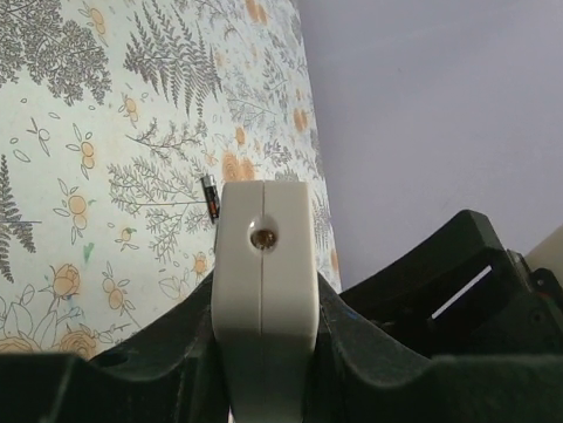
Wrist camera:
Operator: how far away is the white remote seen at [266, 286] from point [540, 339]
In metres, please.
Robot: Approximately 0.114 metres
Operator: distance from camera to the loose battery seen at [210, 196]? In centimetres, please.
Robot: Approximately 39.8 centimetres
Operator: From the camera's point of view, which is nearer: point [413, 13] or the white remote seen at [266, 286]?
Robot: The white remote seen at [266, 286]
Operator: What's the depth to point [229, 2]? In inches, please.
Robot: Approximately 20.7 inches
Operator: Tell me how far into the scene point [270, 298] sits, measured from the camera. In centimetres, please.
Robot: Approximately 7.9 centimetres
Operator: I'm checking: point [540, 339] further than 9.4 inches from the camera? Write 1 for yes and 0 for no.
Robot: 0
